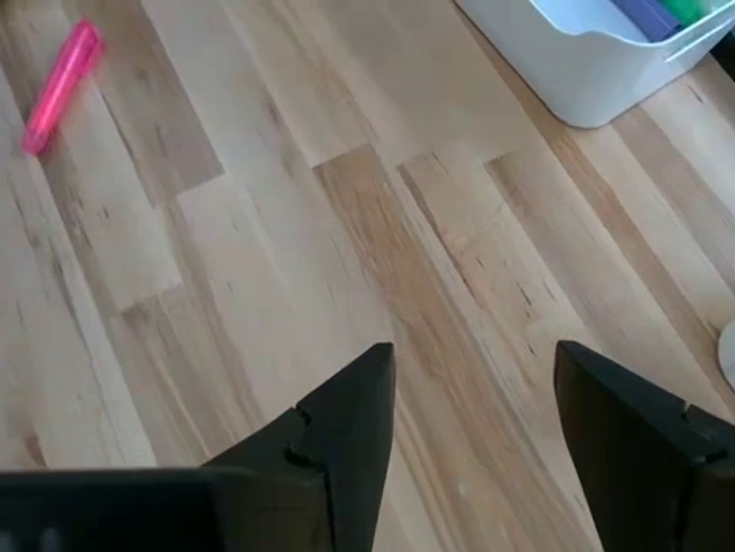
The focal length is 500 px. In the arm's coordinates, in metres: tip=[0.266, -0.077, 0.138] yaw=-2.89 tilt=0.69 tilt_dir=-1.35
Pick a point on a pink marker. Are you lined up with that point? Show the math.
Pink marker: at (81, 48)
Spot straight below the gripper: (445, 407)
Offset right in the image ≈ -0.216 m
Offset up in the image ≈ 0.201 m
Image right, in the arm's axes = (cos(yaw), sin(yaw)) = (cos(-2.89), sin(-2.89)) = (-0.969, -0.249)
Image up, in the arm's axes = (-sin(yaw), cos(yaw)) = (0.249, -0.969)
Move = offset right × image right + offset up × image up = -0.216 × (-0.969, -0.249) + 0.201 × (0.249, -0.969) = (0.259, -0.141) m
New position = tip + move = (0.266, -0.077) + (0.259, -0.141) = (0.525, -0.218) m
Length of the move = √(0.259² + (-0.141)²) = 0.295 m
Lined up (within 0.02 m)? 0.295 ≥ 0.02, so no
